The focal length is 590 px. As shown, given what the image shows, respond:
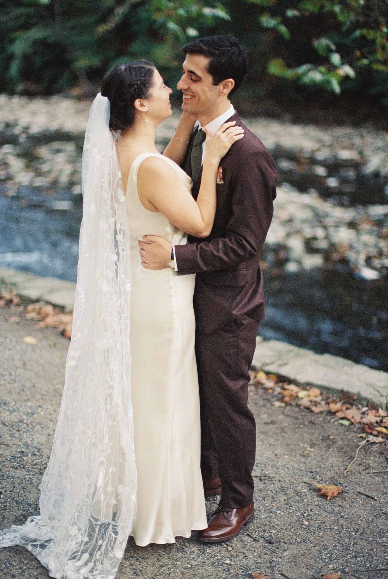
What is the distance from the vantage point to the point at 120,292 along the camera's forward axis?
2.50 m

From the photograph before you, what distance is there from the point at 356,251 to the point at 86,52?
13584 millimetres

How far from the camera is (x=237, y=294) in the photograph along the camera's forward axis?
2.54 m

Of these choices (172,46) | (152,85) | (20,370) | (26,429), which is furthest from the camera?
(172,46)

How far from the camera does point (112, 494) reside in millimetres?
2561

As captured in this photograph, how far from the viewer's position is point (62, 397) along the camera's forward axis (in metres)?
2.62

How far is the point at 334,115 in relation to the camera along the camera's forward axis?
15.0m

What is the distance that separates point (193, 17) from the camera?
4273mm

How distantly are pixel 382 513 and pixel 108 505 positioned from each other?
1329 millimetres

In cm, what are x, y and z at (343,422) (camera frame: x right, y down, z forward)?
(93, 83, 367)

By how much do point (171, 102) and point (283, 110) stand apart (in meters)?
3.02

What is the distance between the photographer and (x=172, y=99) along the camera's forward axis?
645 inches

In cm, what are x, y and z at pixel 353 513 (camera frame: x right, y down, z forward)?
(78, 109, 286)

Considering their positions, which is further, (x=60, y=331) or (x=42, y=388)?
(x=60, y=331)

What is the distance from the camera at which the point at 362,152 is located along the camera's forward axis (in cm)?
1141

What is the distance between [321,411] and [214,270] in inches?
67.4

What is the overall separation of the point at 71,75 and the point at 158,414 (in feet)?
59.7

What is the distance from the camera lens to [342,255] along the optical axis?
6.80 metres

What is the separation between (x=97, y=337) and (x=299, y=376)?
2.00m

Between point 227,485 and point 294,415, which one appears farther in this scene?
point 294,415

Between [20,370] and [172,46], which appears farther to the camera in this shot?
[172,46]

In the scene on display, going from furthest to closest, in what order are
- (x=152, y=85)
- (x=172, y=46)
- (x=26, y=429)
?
1. (x=172, y=46)
2. (x=26, y=429)
3. (x=152, y=85)

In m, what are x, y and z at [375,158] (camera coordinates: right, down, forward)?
(3.32, -2.38, 10.67)
